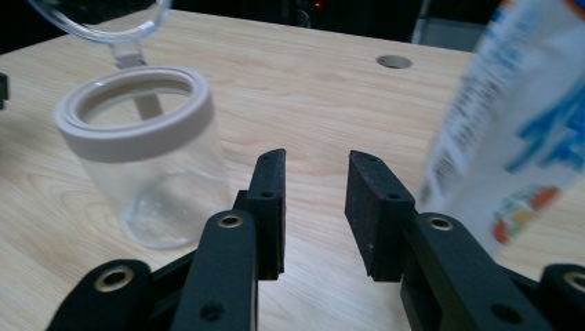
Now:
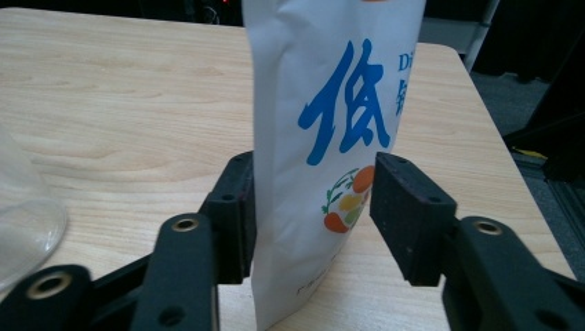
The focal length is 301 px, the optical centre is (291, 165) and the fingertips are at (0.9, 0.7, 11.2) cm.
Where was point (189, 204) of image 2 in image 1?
[332, 198]
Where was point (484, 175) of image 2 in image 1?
out of view
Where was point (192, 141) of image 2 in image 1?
[325, 140]
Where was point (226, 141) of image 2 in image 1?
[357, 145]
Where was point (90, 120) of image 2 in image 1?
[233, 111]
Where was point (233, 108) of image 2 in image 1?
[360, 114]
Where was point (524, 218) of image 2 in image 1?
out of view
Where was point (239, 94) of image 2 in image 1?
[363, 101]
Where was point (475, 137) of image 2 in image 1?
out of view
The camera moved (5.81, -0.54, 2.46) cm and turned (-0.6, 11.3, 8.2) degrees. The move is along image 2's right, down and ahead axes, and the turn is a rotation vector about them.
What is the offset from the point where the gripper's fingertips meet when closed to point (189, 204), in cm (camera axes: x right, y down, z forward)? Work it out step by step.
Match in image 1: (332, 198)
Lens distortion: small
Without the rotation = (332, 198) rotated by (0.6, -11.3, -8.2) degrees = (277, 193)
Parallax in x = 277 - 189 = 88 px
Pixels from centre = 277 - 291 = -14 px
Depth = (focal length × move right - pixels from centre × move ahead) / parallax = (301 × 5.81 - (-14) × 2.46) / 88 = (1748.81 - (-34.44)) / 88 = 1783.25 / 88 = 20.3 cm
Right of the camera = (x - centre x) × depth / focal length = (189 - 291) × 20.3 / 301 = -6.9 cm
Down from the camera = (y - centre y) × depth / focal length = (204 - 165) × 20.3 / 301 = 2.6 cm
Offset = (right, down, depth) - fingertips = (-6.9, 2.6, 20.3) - (0.9, 0.7, 11.2) = (-7.8, 1.9, 9.1) cm
Would the fingertips close on that exact spot? no
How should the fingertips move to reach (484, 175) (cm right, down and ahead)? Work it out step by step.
Match in image 1: out of view, so can't triangulate
Depth by eye ≈ 23.1 cm
Right of the camera ≈ 15.0 cm
Down from the camera ≈ 0.8 cm
Offset = (right, down, depth) - fingertips = (15.0, 0.8, 23.1) - (0.9, 0.7, 11.2) = (14.1, 0.1, 11.9) cm
Would the fingertips close on that exact spot? no
